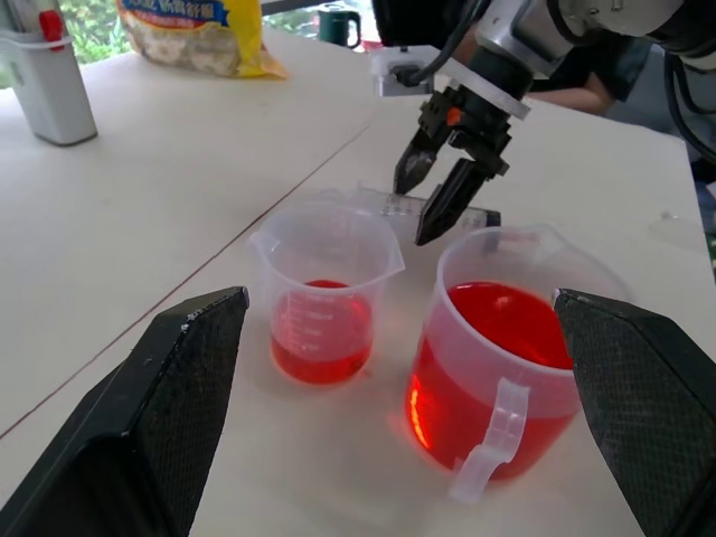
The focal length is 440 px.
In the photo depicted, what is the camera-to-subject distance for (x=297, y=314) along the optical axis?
0.757 feet

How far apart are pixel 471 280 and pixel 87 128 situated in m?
0.411

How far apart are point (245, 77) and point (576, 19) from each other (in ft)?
1.499

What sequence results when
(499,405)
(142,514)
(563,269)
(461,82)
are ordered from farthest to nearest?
(461,82)
(563,269)
(499,405)
(142,514)

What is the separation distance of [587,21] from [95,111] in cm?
48.9

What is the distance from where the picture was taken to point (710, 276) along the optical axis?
390 millimetres

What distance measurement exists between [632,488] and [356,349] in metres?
0.192

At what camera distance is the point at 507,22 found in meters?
0.265

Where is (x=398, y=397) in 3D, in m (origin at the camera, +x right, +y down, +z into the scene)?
(0.026, 0.076, 0.268)

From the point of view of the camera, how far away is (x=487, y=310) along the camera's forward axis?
0.805 feet

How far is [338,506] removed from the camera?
219 mm

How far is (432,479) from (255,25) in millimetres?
572

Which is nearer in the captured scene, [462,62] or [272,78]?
[462,62]

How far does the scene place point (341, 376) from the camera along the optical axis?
269 millimetres

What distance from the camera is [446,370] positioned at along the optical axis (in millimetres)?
196

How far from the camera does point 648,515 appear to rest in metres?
0.068

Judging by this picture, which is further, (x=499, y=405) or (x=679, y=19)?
(x=679, y=19)

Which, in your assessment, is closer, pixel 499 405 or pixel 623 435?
pixel 623 435

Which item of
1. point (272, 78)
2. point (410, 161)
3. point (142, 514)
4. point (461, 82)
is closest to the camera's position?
point (142, 514)

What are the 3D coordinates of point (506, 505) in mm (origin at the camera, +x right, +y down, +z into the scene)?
(78, 120, 226)

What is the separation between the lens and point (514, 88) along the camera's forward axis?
0.282 meters

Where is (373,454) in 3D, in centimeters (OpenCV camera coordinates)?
(1.0, 10.0, 24.0)

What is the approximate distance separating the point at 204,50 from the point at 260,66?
7.2 centimetres
